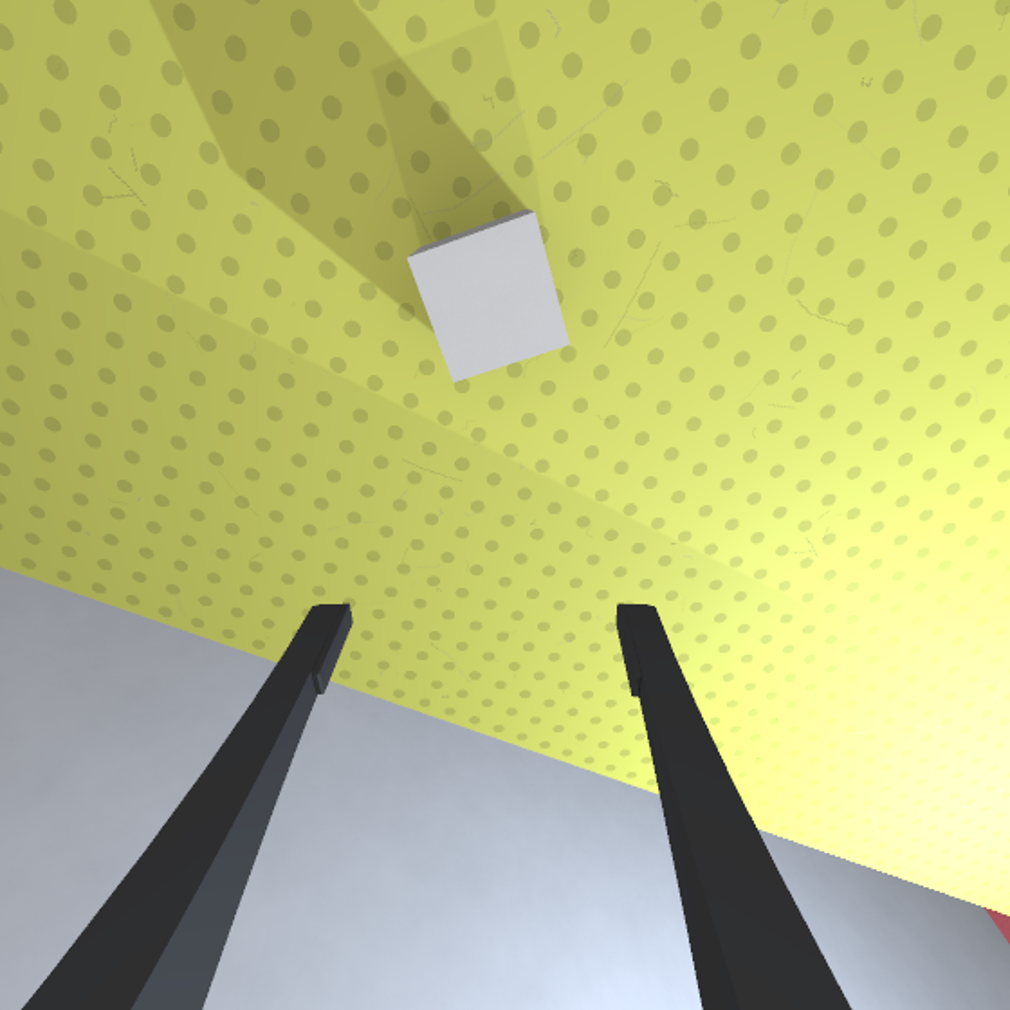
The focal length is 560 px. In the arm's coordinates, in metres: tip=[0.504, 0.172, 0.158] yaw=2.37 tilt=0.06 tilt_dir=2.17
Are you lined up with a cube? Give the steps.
Cube: pixel (489, 294)
Spot straight below the gripper: (485, 408)
Error right in the image ≈ 0.004 m
Error up in the image ≈ 0.055 m
Image right, in the arm's axes = (cos(yaw), sin(yaw)) = (cos(2.37), sin(2.37)) = (-0.717, 0.697)
Image up, in the arm's axes = (-sin(yaw), cos(yaw)) = (-0.697, -0.717)
Move = error right × image right + error up × image up = 0.004 × (-0.717, 0.697) + 0.055 × (-0.697, -0.717) = (-0.041, -0.037) m
New position = tip + move = (0.504, 0.172) + (-0.041, -0.037) = (0.463, 0.135) m
Length of the move = √((-0.041)² + (-0.037)²) = 0.055 m
Lined up (within 0.02 m)? 0.055 ≥ 0.02, so no
